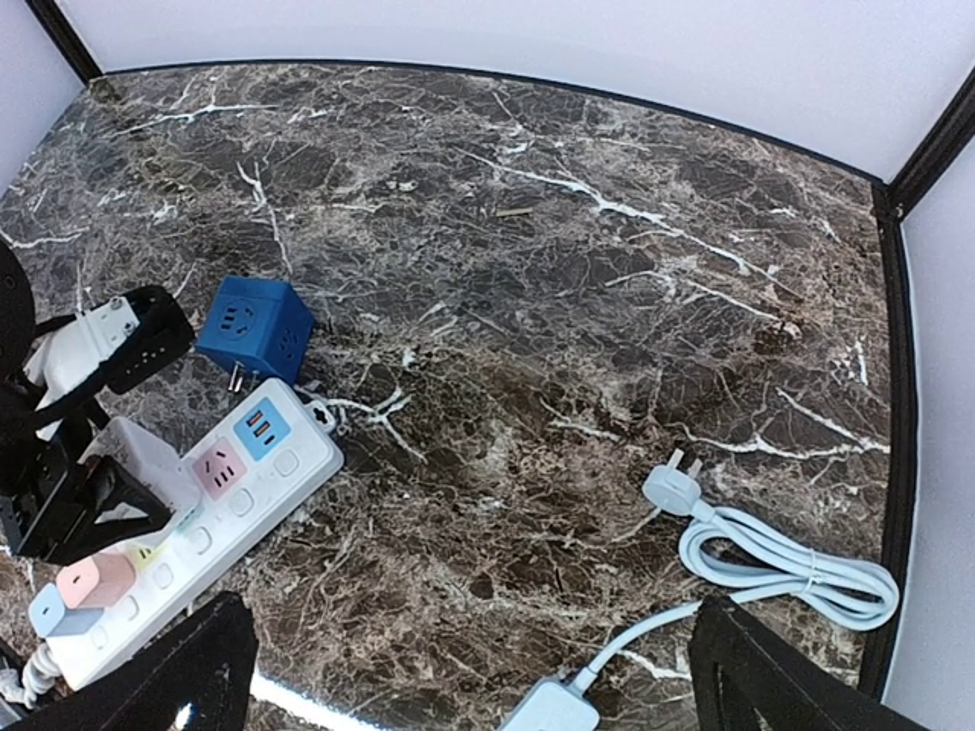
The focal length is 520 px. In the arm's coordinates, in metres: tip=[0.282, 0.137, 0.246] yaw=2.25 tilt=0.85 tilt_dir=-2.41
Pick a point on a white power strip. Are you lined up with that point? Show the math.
White power strip: at (268, 456)
Going straight down, the gripper lands at: (497, 592)
Gap right in the image ≈ -0.150 m
Gap up in the image ≈ 0.084 m
Image right, in the arm's axes = (cos(yaw), sin(yaw)) = (cos(2.25), sin(2.25)) = (-0.628, 0.778)
Image up, in the arm's axes = (-sin(yaw), cos(yaw)) = (-0.778, -0.628)
Move = gap right * image right + gap up * image up = -0.150 * (-0.628, 0.778) + 0.084 * (-0.778, -0.628) = (0.029, -0.169) m
New position = tip + move = (0.282, 0.137) + (0.029, -0.169) = (0.311, -0.032) m
Length of the move = sqrt(0.029^2 + (-0.169)^2) = 0.171 m
Lined up (within 0.02 m)? 0.171 >= 0.02, so no
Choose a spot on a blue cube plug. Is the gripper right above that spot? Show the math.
Blue cube plug: at (259, 326)
Going straight down, the gripper lands at: (497, 592)
Gap right in the image ≈ -0.155 m
Gap up in the image ≈ 0.165 m
Image right, in the arm's axes = (cos(yaw), sin(yaw)) = (cos(2.25), sin(2.25)) = (-0.628, 0.778)
Image up, in the arm's axes = (-sin(yaw), cos(yaw)) = (-0.778, -0.628)
Move = gap right * image right + gap up * image up = -0.155 * (-0.628, 0.778) + 0.165 * (-0.778, -0.628) = (-0.031, -0.224) m
New position = tip + move = (0.282, 0.137) + (-0.031, -0.224) = (0.251, -0.087) m
Length of the move = sqrt((-0.031)^2 + (-0.224)^2) = 0.226 m
Lined up (within 0.02 m)? 0.226 >= 0.02, so no
